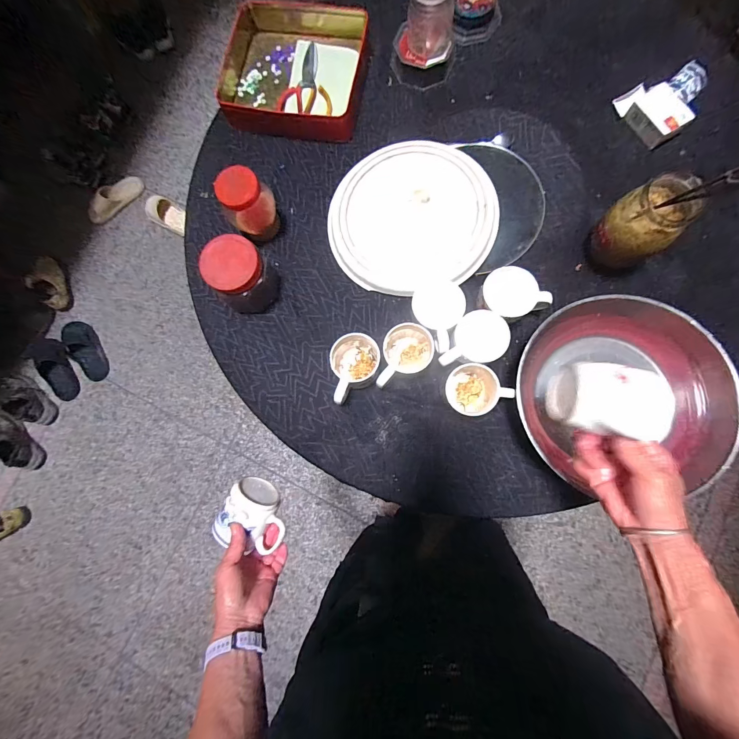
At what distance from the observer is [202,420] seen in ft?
4.219

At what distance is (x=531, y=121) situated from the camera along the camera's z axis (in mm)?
654

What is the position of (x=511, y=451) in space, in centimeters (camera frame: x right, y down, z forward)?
(24.2, 13.9, 58.8)

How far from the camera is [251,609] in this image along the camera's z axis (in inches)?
17.78

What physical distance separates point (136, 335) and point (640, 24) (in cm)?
163.6

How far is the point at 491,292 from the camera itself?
1.799ft

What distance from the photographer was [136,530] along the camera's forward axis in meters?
1.229

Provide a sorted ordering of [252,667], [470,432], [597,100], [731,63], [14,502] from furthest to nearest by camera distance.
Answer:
[731,63]
[14,502]
[597,100]
[470,432]
[252,667]

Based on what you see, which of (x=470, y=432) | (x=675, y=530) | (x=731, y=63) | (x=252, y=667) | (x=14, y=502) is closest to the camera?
(x=675, y=530)

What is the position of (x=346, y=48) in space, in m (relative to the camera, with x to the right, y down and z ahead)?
(-0.047, -0.649, 0.699)

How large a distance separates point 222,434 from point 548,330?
1.141m

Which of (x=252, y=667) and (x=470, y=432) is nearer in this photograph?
(x=252, y=667)

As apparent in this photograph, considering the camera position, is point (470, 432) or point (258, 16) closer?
point (470, 432)

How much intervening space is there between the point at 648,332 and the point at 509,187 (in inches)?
13.87

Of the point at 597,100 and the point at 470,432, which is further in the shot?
the point at 597,100

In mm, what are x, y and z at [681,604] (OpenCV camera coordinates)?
(292, 220, 324)

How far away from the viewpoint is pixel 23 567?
3.893ft

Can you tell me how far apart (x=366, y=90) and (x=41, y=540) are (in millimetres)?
1703

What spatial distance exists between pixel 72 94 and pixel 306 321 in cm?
179.7

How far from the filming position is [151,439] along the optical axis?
1.279 meters

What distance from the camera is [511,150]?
66.0cm

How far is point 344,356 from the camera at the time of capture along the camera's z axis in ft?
2.038

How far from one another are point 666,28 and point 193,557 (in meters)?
1.832
